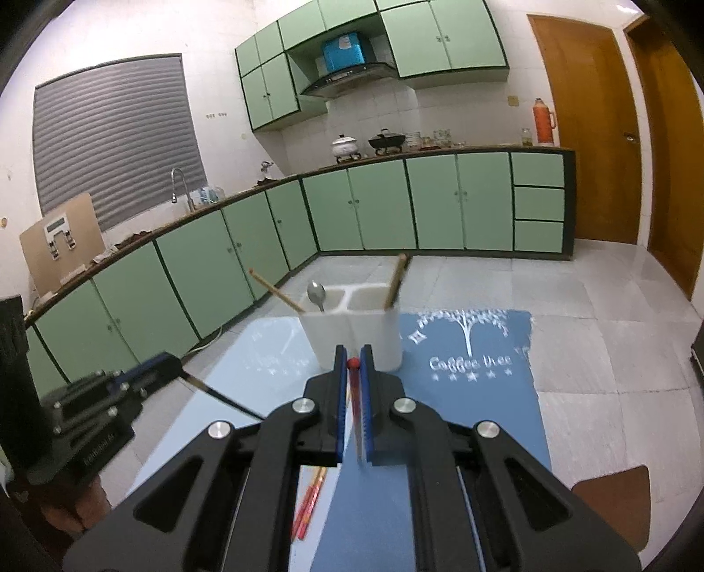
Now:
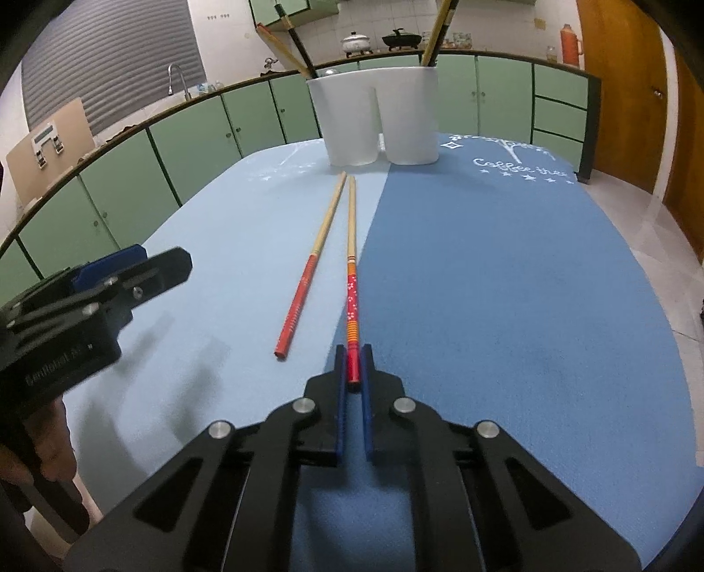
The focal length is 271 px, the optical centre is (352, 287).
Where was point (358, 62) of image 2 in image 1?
[347, 170]
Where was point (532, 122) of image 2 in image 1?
[513, 214]
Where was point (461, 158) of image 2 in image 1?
[421, 359]
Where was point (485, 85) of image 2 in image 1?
[466, 184]
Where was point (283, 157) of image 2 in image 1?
[283, 341]
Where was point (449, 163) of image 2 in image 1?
[409, 370]
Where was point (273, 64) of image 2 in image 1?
[269, 168]
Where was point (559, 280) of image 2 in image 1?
hidden
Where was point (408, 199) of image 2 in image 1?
hidden
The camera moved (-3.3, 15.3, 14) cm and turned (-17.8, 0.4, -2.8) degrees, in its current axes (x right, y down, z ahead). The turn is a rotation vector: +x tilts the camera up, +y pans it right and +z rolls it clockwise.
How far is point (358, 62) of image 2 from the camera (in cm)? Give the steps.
In image 1: (347, 170)
Lens distortion: too large to triangulate
Estimated depth ≈ 143.7 cm
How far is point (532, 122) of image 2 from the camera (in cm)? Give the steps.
In image 1: (513, 214)
Lens distortion: too large to triangulate
Estimated depth ≈ 118.2 cm
